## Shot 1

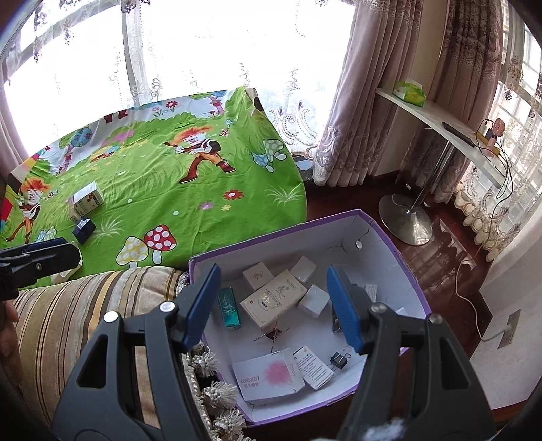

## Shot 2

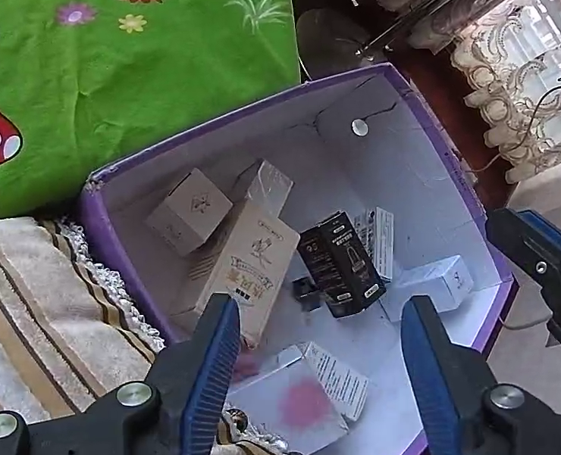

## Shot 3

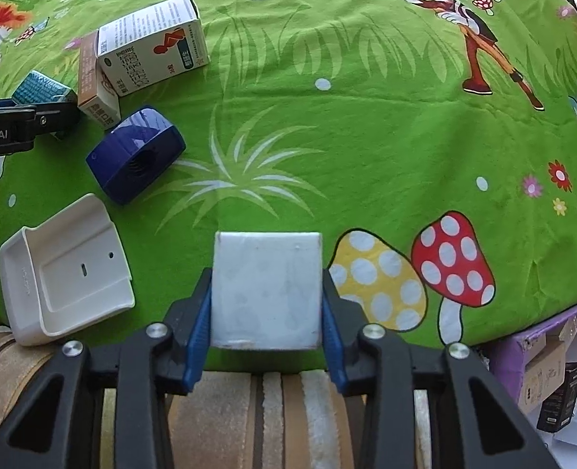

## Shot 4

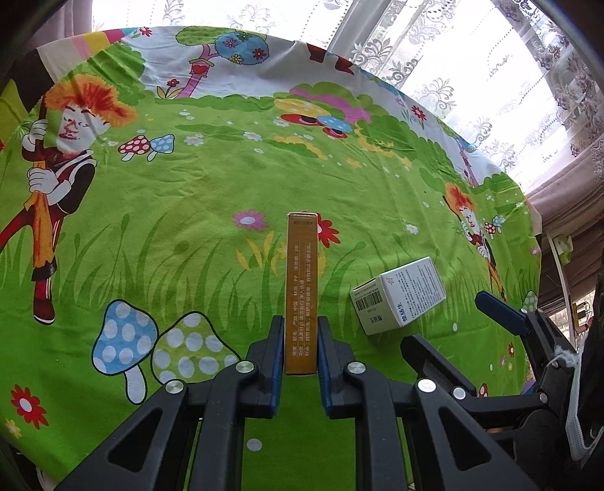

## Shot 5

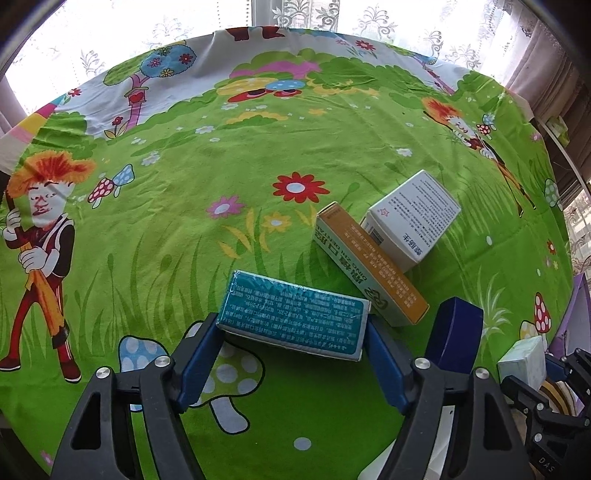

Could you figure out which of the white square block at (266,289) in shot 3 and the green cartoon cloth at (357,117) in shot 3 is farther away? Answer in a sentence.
My answer is the green cartoon cloth.

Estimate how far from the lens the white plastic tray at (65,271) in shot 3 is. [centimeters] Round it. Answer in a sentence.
I'd say 13 cm.

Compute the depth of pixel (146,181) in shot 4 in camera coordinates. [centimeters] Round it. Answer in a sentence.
Its depth is about 16 cm.

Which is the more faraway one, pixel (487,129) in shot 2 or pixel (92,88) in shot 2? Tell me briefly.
Looks like pixel (487,129) in shot 2.

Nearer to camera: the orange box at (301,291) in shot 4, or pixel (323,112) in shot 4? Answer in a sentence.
The orange box at (301,291) in shot 4 is closest.

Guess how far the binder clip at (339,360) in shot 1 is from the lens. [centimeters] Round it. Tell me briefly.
About 26 cm from the camera.

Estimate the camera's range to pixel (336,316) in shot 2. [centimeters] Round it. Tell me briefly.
Close to 41 cm.

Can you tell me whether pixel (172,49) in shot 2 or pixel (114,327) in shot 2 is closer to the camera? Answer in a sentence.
Pixel (114,327) in shot 2 is closer.

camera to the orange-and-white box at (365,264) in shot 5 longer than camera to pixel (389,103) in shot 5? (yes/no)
no

